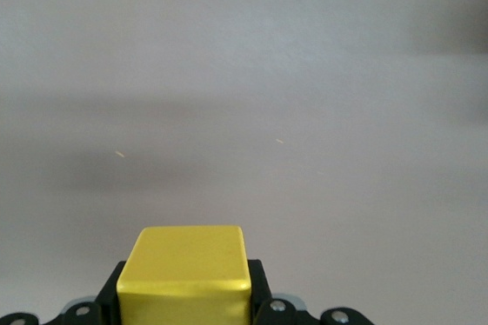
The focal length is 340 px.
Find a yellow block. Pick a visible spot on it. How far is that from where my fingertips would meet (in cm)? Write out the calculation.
Where the fingertips would meet: pixel (189, 275), depth ≈ 16.4 cm
Yellow block: pixel (183, 284), depth ≈ 12.2 cm
Ahead = object depth - fingertip depth = 12.2 - 16.4 = -4.2 cm
Right of the fingertips ≈ 0.1 cm
Down from the fingertips ≈ -1.2 cm
Straight-line distance = √(ahead² + right² + down²) = √((-4.2)² + 0.1² + (-1.2)²) = 4.4 cm
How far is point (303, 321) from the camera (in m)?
0.113
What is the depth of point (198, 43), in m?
0.476
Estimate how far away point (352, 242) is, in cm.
54.2
